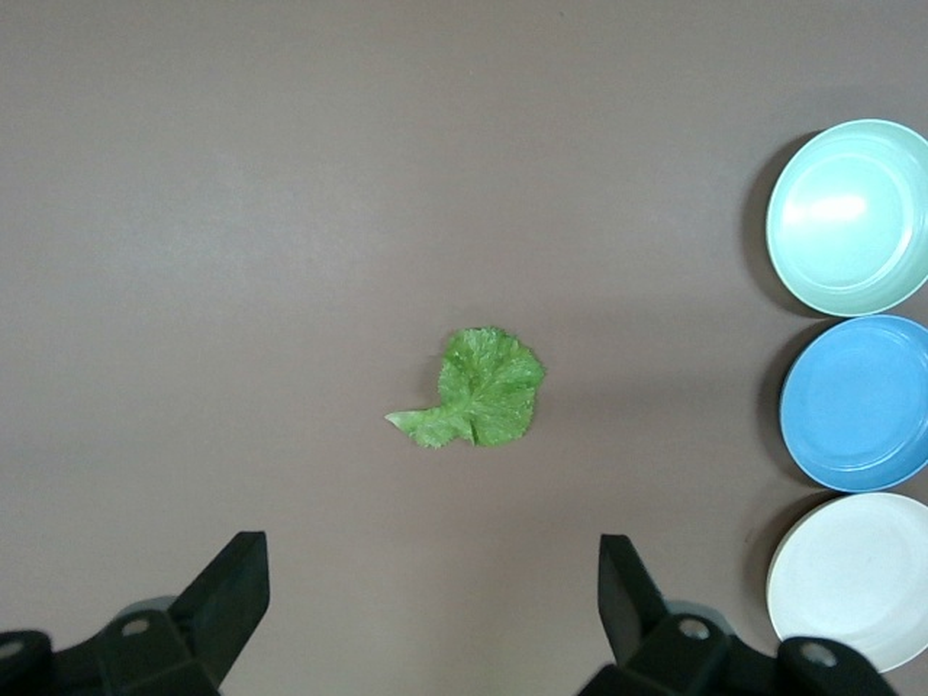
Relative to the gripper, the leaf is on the right.
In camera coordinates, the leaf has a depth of 60 cm.
